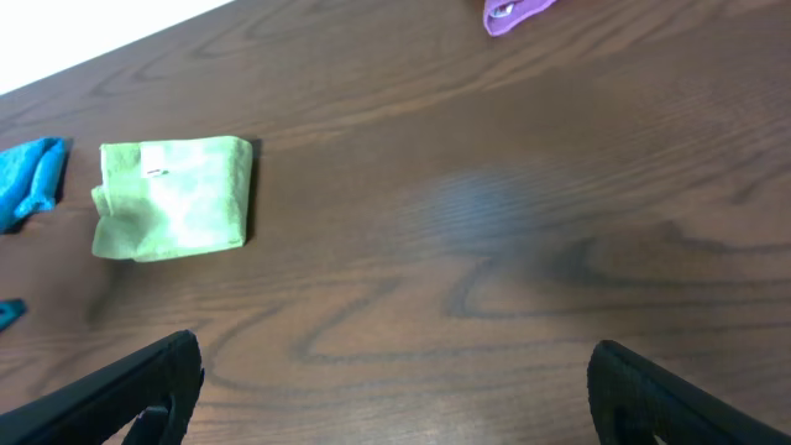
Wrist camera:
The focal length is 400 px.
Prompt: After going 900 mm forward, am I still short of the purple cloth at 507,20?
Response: Nope

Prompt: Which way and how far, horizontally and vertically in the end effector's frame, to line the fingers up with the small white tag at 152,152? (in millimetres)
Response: Left 263 mm and down 41 mm

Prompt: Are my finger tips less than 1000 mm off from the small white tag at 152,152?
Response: Yep

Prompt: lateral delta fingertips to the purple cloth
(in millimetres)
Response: Right 122 mm

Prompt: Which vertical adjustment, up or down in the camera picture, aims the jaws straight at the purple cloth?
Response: Up

